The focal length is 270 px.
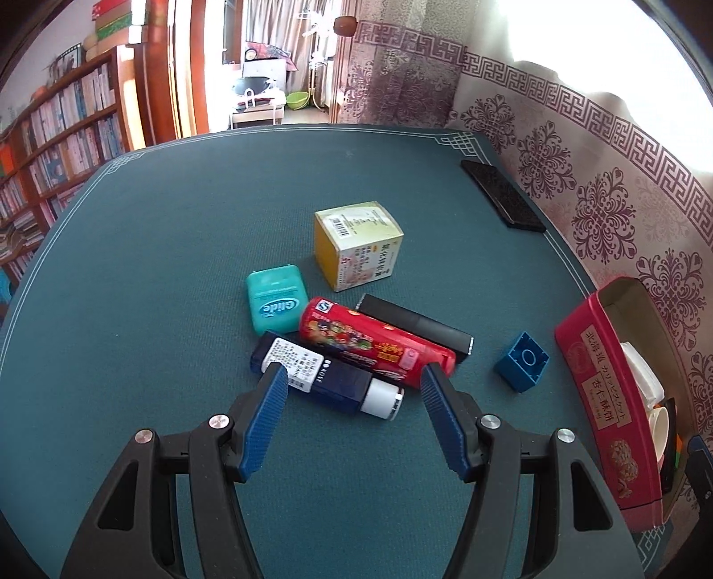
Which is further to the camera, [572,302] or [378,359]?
[572,302]

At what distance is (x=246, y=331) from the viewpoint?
17.7cm

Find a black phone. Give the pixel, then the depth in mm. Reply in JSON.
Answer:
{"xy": [501, 194], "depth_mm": 328}

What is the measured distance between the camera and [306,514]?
0.11m

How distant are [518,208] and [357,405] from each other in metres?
0.34

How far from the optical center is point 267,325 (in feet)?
0.55

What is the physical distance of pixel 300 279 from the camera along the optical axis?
0.620 feet

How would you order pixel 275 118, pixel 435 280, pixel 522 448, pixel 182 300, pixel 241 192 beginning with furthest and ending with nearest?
pixel 275 118 → pixel 241 192 → pixel 435 280 → pixel 182 300 → pixel 522 448

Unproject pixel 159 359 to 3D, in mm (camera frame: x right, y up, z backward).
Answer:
(-135, -43, -153)

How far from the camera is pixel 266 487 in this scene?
4.71 inches

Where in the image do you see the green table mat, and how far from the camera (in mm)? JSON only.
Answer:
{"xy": [155, 267], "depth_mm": 199}

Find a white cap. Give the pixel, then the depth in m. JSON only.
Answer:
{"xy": [383, 399], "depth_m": 0.140}

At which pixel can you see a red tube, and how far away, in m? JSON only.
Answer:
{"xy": [373, 344], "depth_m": 0.147}

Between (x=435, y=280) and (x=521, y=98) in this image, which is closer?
(x=435, y=280)

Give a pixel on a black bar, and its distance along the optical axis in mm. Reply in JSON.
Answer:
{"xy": [414, 324], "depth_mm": 174}

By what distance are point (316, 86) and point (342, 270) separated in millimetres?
4424

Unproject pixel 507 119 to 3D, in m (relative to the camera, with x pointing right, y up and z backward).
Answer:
(0.299, 0.345, -0.382)

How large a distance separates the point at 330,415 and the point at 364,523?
6.9cm

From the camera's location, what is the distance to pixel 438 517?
11.5 centimetres

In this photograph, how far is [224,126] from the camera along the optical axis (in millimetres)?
2272

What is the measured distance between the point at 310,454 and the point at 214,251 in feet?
0.59

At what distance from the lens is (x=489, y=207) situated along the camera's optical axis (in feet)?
1.03

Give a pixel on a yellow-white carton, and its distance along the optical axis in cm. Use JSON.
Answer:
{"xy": [357, 245], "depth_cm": 17.4}
